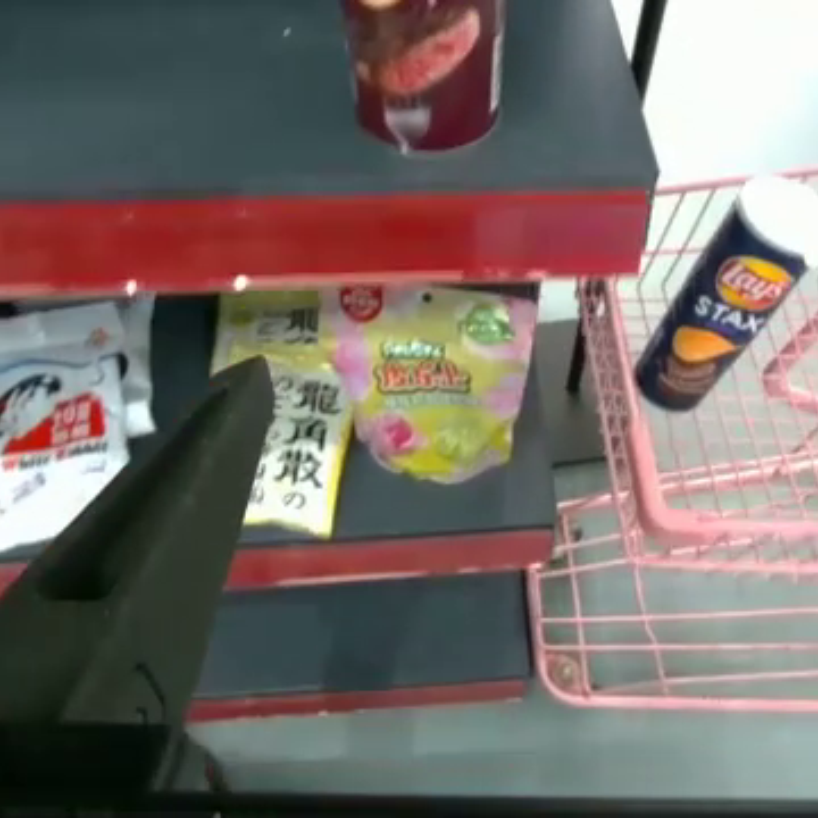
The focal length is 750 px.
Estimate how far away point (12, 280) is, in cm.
32.2
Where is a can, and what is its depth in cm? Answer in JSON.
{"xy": [775, 237], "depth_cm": 48.2}
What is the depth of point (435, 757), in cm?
106.8
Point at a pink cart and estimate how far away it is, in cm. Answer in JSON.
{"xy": [775, 610], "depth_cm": 115.6}
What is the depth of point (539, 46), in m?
0.371
